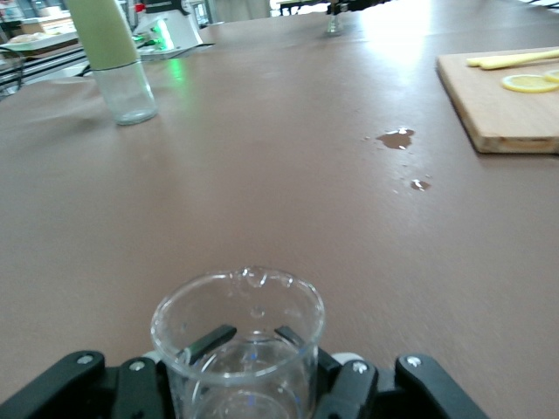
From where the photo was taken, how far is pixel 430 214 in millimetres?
252

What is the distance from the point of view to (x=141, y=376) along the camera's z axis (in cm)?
10.6

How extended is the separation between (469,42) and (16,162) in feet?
2.691

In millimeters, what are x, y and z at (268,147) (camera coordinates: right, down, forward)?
(-15, -73, 387)

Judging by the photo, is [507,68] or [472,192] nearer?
[472,192]

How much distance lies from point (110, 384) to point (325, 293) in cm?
12.9

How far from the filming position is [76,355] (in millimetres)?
97

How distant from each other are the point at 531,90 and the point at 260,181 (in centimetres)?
32.1

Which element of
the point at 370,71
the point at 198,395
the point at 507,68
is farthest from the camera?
the point at 370,71

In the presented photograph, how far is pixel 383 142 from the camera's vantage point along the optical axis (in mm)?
360

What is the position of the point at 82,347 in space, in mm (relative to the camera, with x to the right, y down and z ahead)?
(-115, 79, 193)

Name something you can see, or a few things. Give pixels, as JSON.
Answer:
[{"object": "small clear glass beaker", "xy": [238, 327]}]

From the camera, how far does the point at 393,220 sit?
25.2cm

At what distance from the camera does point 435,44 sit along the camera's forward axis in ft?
2.303

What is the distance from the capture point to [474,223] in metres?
0.238

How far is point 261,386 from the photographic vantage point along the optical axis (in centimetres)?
11.7

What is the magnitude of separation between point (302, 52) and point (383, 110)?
0.445 m

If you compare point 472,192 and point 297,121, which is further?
point 297,121
